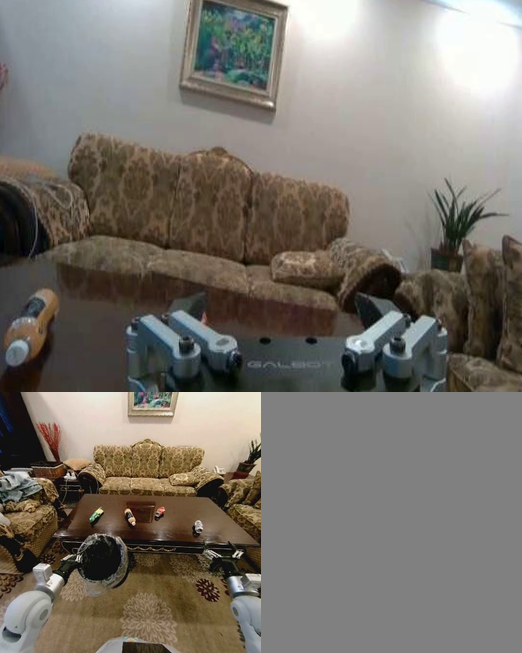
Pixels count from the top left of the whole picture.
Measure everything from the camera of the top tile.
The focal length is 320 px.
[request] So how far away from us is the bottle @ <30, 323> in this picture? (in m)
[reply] 0.626 meters
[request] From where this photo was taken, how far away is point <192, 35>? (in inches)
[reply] 100.1 inches
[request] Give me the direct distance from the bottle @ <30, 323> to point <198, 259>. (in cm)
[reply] 131.9 centimeters
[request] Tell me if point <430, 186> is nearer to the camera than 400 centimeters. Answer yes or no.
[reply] Yes
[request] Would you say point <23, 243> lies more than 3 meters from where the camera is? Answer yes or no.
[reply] No
